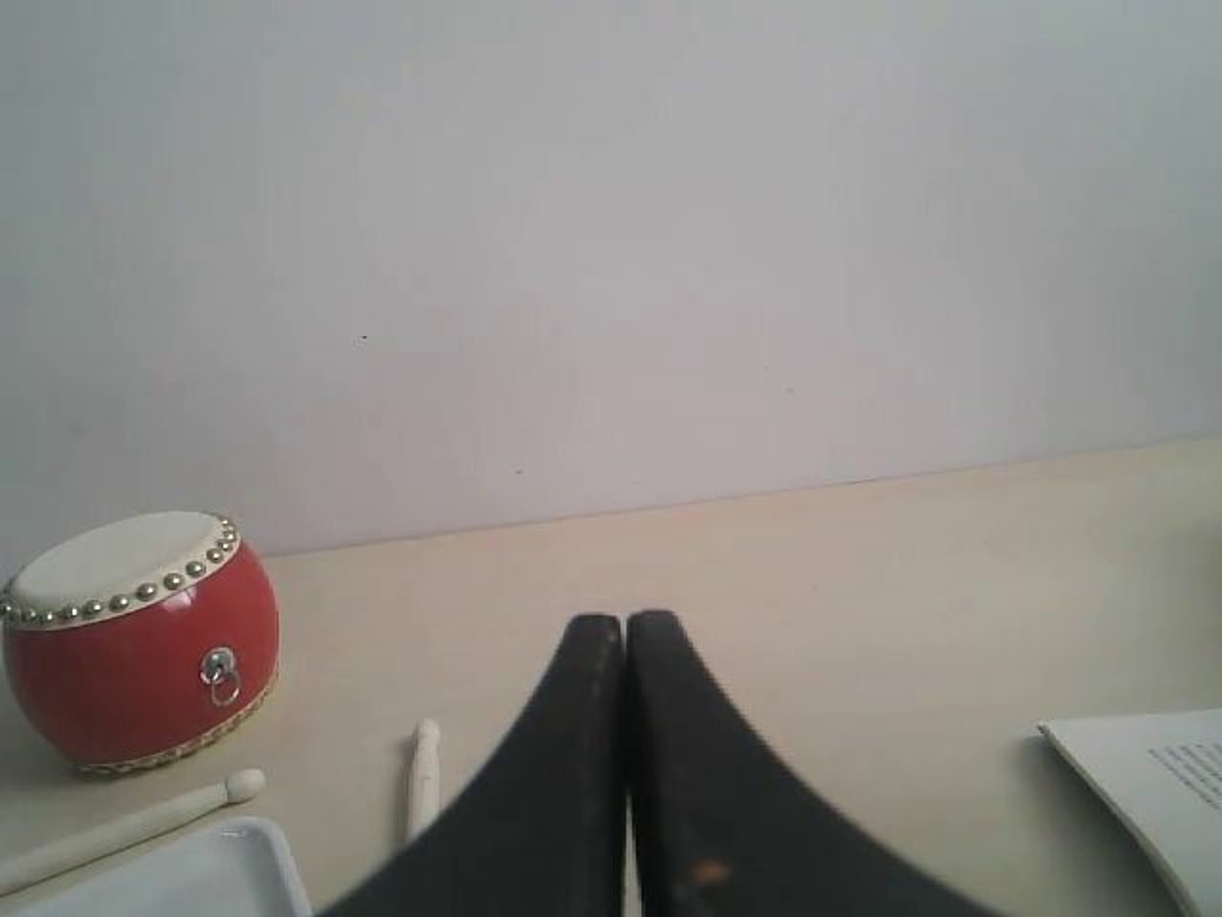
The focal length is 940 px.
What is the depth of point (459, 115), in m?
0.606
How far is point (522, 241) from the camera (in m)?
0.636
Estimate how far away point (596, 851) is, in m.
0.070
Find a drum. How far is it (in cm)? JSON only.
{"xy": [140, 640], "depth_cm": 47.5}
